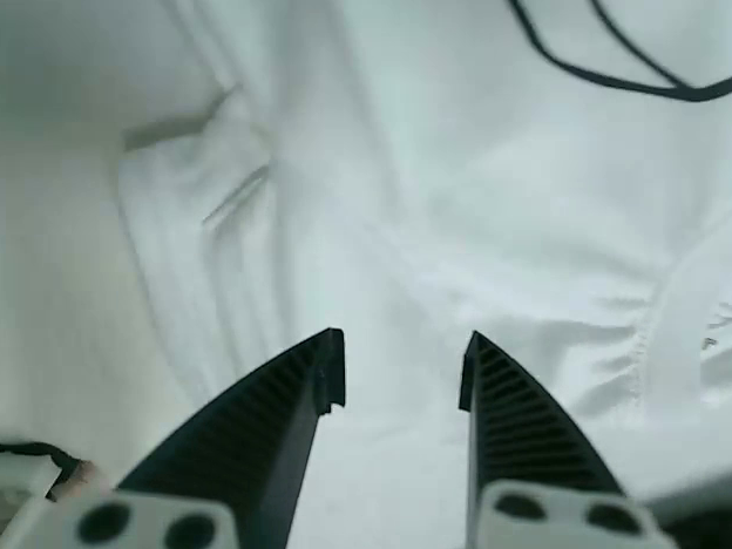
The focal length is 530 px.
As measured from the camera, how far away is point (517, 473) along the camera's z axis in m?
0.084

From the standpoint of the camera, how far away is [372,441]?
8.73 inches

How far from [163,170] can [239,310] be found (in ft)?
0.183

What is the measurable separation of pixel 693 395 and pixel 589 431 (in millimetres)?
44

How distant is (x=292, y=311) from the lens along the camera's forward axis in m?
0.199

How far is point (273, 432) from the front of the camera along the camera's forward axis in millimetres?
96

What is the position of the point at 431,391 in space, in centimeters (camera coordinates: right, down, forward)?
(2.6, 4.7, 21.3)

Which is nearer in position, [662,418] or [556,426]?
[556,426]

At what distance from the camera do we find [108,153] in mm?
176

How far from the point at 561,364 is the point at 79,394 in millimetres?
190

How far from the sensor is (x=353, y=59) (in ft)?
0.544

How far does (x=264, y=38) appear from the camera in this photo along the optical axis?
0.536 feet

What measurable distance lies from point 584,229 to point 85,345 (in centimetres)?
18.9

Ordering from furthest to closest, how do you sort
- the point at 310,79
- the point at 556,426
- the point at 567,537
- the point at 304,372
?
the point at 310,79 > the point at 304,372 > the point at 556,426 > the point at 567,537

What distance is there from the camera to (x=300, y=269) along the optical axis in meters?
0.192

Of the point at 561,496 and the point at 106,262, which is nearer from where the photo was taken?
the point at 561,496

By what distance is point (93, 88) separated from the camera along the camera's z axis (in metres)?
0.169

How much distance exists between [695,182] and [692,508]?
15.3cm

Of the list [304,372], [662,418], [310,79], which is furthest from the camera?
[662,418]

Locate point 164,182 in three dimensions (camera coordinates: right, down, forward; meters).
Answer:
(-0.068, -0.031, 0.180)

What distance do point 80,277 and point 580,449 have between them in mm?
175

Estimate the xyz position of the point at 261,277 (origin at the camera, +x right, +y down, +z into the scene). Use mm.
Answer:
(-38, 1, 193)

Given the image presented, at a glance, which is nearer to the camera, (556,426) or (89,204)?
(556,426)
